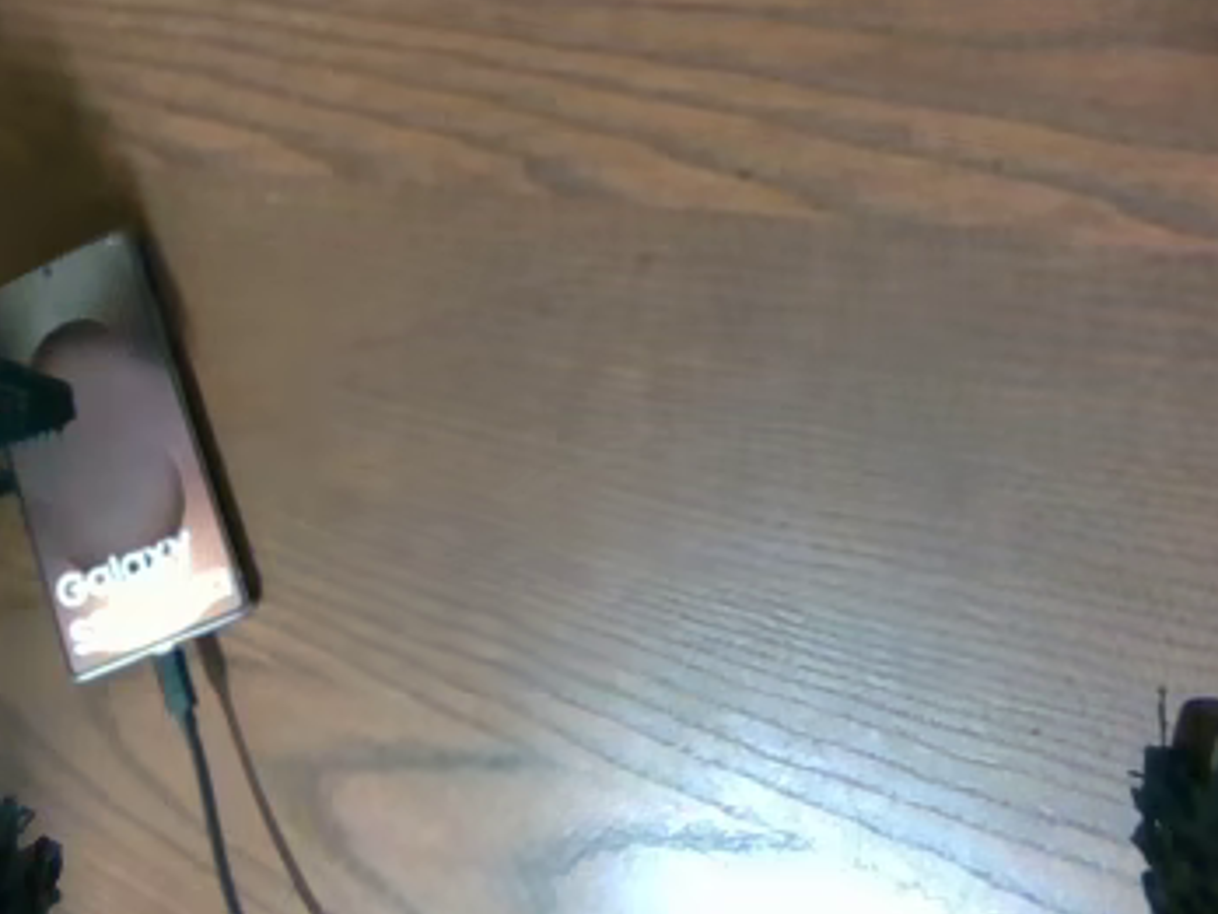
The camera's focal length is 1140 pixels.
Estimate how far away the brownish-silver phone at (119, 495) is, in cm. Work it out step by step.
Actual size ≈ 16.2 cm
Endpoints: (51, 263), (164, 646)
Apparent size = √((164 - 51)² + (646 - 263)²) = 399 px
Distance = focal length · actual size / apparent size = 1140 · 16.2 / 399 = 46.3 cm
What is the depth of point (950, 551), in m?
0.310
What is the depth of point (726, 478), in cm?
34.0
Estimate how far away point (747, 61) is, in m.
0.340
